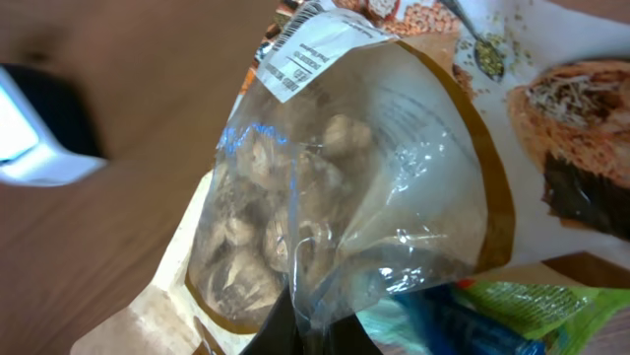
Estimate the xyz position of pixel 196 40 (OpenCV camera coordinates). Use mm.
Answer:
(-111, -129, 304)

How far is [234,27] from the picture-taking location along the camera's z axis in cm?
28.8

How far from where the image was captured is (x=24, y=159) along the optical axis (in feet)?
1.045

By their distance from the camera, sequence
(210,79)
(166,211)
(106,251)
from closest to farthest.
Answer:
(210,79) → (166,211) → (106,251)

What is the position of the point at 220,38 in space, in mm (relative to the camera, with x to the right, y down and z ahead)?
(-84, -127, 294)

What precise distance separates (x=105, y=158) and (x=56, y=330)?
25.7cm

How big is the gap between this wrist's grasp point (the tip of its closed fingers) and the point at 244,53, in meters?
0.248

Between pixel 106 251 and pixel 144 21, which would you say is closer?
pixel 144 21

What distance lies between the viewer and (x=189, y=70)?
0.309 meters

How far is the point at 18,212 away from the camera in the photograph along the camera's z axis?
42.9 centimetres

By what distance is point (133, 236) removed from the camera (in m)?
0.356

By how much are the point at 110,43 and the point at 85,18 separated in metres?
0.049

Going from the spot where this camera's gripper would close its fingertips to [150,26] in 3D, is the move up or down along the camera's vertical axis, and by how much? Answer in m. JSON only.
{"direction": "up", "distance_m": 0.187}

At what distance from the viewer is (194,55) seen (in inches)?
12.05

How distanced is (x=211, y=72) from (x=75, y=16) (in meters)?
0.201

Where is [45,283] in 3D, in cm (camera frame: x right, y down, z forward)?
(-35.5, 14.3, 42.1)

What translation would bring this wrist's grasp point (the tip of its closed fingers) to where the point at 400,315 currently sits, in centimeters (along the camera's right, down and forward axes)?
(6.2, 6.3, 12.8)

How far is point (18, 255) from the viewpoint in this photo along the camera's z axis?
1.437 ft

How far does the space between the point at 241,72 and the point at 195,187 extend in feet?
0.399

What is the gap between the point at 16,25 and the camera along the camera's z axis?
36.3 cm

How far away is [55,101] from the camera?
343 mm

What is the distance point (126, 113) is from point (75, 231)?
17.0 centimetres

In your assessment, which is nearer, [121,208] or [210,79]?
[210,79]

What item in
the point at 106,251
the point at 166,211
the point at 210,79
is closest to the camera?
the point at 210,79

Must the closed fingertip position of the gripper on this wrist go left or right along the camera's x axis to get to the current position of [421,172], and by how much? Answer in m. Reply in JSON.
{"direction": "right", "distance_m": 0.035}
